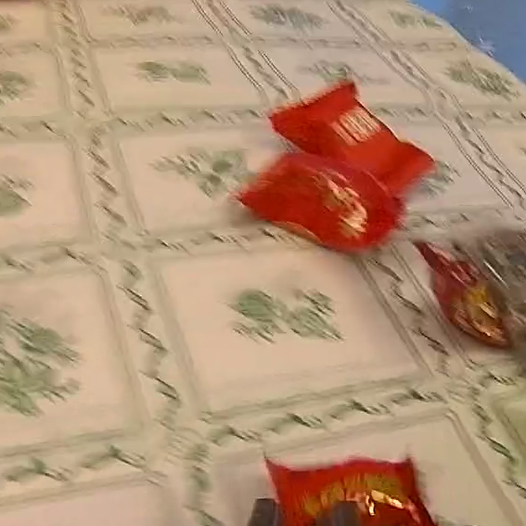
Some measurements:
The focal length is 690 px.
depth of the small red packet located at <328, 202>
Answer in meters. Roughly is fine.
0.26 meters
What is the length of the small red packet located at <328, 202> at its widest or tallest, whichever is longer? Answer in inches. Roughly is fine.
2 inches
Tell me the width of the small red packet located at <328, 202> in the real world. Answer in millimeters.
33 millimeters
